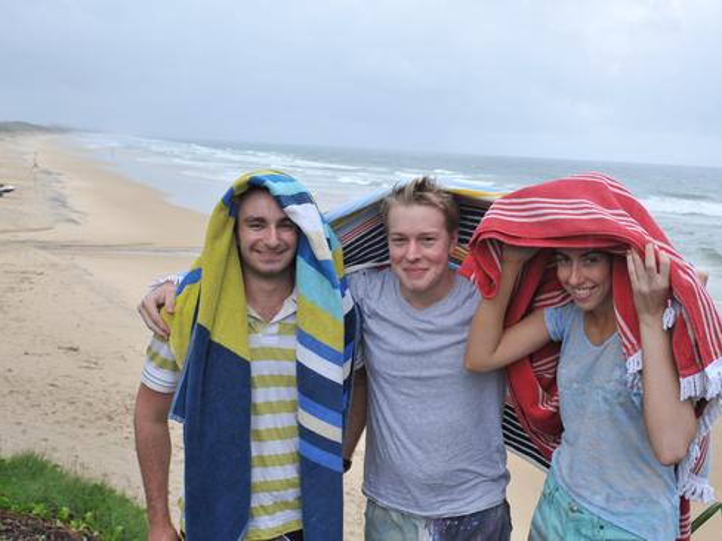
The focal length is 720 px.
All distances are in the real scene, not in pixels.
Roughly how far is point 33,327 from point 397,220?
852 cm

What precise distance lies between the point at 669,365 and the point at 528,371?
552 mm

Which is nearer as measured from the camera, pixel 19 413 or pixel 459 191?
pixel 459 191

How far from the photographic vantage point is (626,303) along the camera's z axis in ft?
6.97

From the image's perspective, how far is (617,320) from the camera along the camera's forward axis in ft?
7.02

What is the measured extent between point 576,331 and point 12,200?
2547cm

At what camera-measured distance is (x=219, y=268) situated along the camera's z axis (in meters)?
2.36

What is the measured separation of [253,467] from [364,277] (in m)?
0.79

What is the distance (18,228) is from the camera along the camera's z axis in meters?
19.2

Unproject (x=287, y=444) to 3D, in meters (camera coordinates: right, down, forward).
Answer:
(-0.24, 0.58, 2.42)

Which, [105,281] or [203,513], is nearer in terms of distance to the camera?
[203,513]

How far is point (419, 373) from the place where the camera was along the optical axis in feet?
8.12

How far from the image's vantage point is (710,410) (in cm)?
206

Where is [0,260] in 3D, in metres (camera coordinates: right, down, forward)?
(-6.86, -0.18, 14.16)

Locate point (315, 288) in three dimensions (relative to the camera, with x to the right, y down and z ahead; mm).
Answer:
(-146, 60, 2351)

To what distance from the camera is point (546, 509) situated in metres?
2.33

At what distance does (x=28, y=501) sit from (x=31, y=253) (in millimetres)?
12146

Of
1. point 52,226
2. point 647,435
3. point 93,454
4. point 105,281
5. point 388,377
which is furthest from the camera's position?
point 52,226

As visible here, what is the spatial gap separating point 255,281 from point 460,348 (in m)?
0.74

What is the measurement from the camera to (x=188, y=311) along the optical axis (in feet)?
7.70

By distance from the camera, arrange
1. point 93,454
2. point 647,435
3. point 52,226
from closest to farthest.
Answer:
point 647,435, point 93,454, point 52,226

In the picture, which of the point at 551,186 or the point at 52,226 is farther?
the point at 52,226

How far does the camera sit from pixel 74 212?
2344cm
